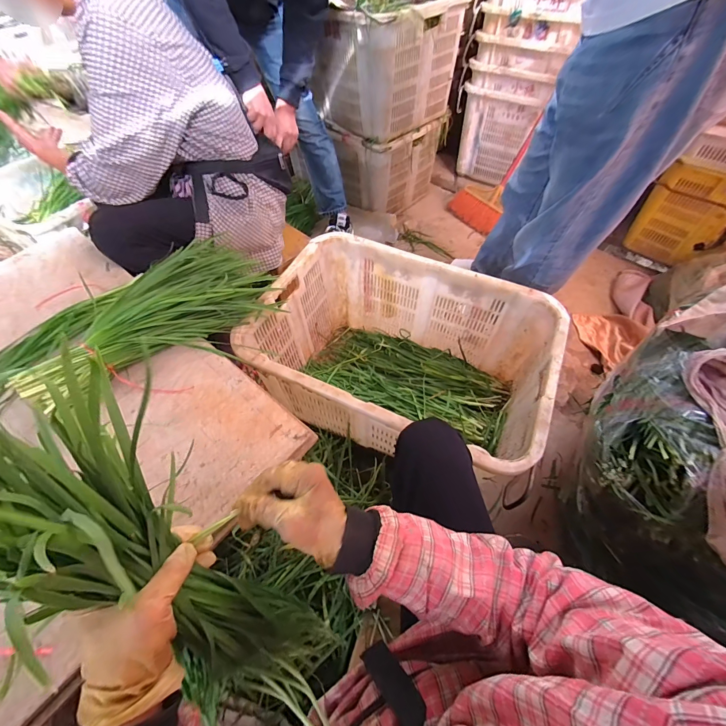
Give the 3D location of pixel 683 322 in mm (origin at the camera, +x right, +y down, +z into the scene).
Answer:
(543, -68, 572)

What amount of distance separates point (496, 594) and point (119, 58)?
3.531 feet

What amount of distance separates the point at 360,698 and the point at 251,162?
1.10m

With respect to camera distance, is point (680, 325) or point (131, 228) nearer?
point (680, 325)

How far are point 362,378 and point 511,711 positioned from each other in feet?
2.46

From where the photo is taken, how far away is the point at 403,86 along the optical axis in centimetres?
114.2

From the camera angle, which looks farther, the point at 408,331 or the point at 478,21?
the point at 478,21

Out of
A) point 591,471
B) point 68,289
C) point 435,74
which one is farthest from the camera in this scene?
point 435,74

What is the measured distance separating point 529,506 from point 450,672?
0.58 m

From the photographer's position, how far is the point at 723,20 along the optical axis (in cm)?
44.5

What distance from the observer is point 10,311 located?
2.446 ft

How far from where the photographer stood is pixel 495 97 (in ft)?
4.48

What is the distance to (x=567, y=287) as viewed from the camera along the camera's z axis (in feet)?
4.53

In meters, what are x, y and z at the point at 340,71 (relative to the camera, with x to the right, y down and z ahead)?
(-0.077, -1.005, 1.165)

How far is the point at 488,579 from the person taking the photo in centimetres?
31.9

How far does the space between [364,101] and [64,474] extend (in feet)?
4.47

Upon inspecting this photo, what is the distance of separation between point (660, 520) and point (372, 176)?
1365 millimetres

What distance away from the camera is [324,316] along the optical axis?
1.10 m

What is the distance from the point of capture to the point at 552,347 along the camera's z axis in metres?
0.74

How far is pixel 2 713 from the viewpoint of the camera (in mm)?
388

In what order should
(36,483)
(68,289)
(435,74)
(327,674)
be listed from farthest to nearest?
(435,74) → (68,289) → (327,674) → (36,483)

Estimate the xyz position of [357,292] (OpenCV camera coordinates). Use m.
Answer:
(-0.016, -0.220, 1.063)

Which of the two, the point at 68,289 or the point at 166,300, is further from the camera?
the point at 68,289
